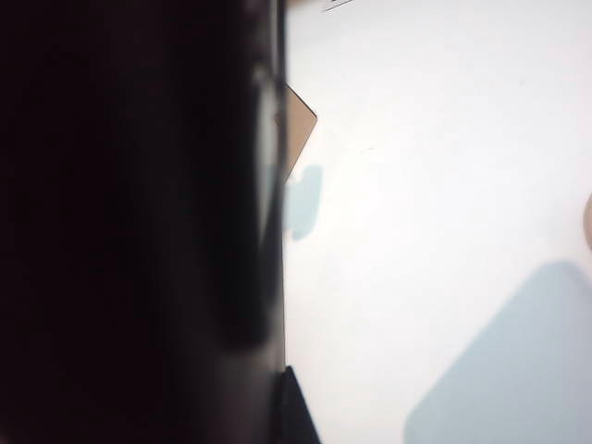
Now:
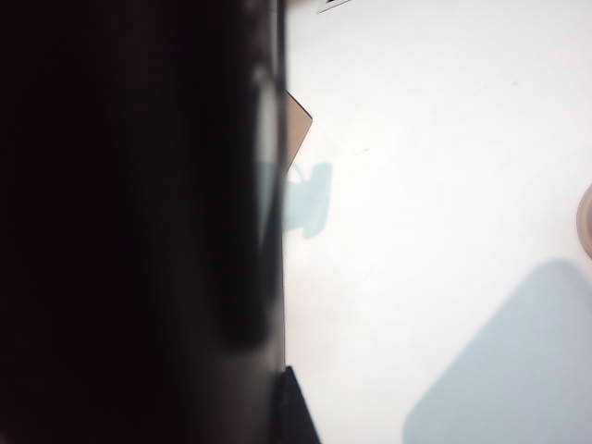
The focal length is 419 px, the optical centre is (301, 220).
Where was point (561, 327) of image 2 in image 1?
[565, 329]
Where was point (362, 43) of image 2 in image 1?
[366, 41]
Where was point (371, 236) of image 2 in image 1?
[373, 235]
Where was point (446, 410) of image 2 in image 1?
[447, 411]
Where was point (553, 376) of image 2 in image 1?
[557, 377]
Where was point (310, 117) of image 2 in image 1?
[315, 116]
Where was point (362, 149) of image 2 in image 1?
[365, 148]
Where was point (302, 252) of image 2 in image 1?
[303, 251]
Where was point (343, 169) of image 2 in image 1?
[346, 168]
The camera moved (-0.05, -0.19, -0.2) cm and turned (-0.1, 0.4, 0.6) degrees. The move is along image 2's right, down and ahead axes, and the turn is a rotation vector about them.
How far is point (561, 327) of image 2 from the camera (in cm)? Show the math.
In image 1: (565, 329)
Lens distortion: small
Without the rotation = (565, 329) rotated by (0.1, -0.4, -0.6) degrees = (562, 325)
Shift in y = 325 - 327 = -2 px, too small to triangulate
Depth by eye ≈ 21.4 cm
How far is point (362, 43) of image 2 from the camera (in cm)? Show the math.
In image 1: (366, 41)
Lens distortion: small
Without the rotation = (366, 41) rotated by (0.1, -0.4, -0.6) degrees = (361, 40)
Shift in y = 40 - 43 = -3 px, too small to triangulate
Depth by eye ≈ 49.1 cm
